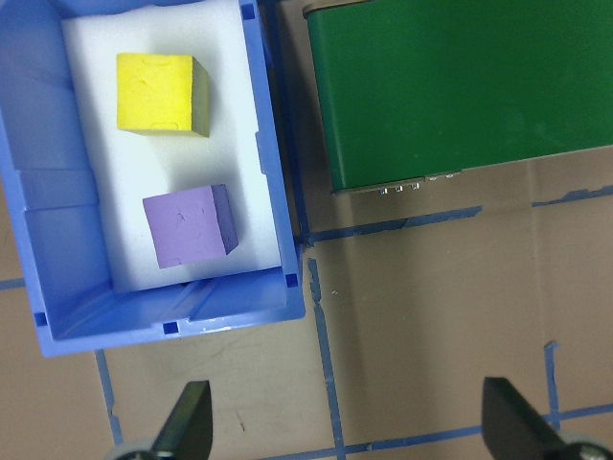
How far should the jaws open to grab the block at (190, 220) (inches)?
Roughly 2.8 in

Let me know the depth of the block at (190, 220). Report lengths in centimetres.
Roughly 36.3 cm

